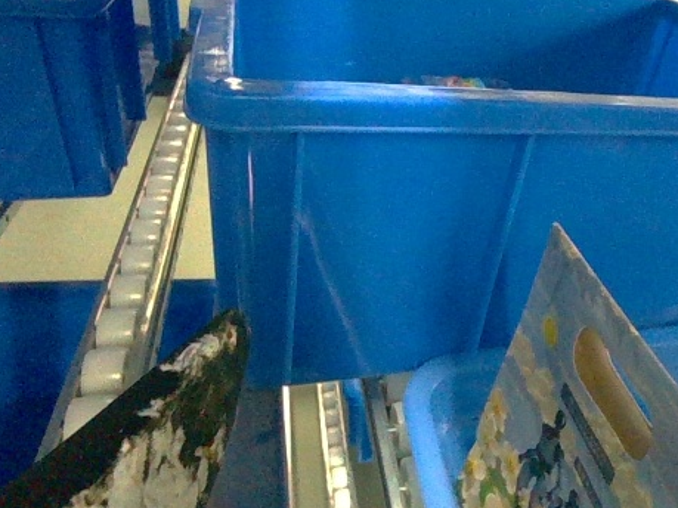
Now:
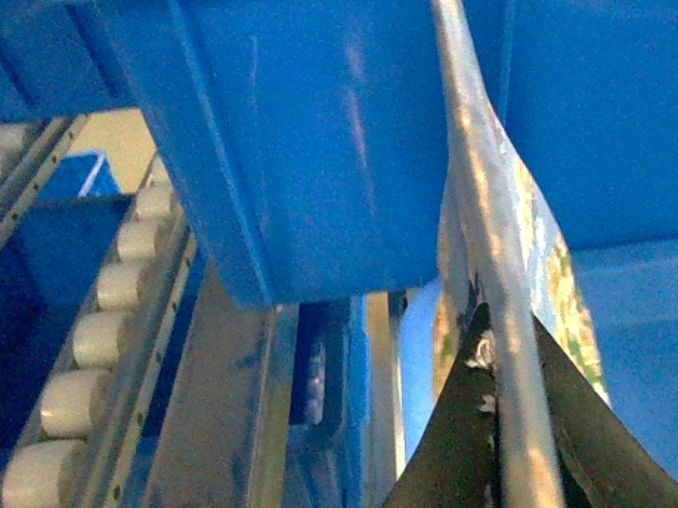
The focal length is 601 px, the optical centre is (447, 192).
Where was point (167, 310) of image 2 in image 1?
hidden
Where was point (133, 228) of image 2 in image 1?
[106, 315]
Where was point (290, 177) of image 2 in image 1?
[335, 273]
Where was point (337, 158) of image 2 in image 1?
[376, 260]
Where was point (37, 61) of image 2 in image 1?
[10, 148]
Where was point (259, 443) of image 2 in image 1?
[284, 506]
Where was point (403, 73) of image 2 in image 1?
[442, 199]
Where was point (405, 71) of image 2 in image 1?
[443, 198]
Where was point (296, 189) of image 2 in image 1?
[337, 283]
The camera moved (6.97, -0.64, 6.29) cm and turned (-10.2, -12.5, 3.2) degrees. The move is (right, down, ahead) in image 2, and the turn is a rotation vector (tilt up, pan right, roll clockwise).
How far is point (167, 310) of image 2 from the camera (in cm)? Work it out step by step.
In image 1: hidden, so can't triangulate
Depth ~ 34.6 cm
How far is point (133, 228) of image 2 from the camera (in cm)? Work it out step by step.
In image 1: (106, 315)
Lens distortion: small
Without the rotation = (106, 315) rotated by (10.2, 12.5, -3.2) degrees = (271, 213)
Disparity in x = 271 - 133 = 138 px
Pixels from centre = 271 - 447 = -176 px
Depth = (focal length * move right - pixels from centre * move ahead) / disparity = (601 * 6.97 - (-176) * 6.29) / 138 = (4188.97 - (-1107.04)) / 138 = 5296.01 / 138 = 38.4 cm
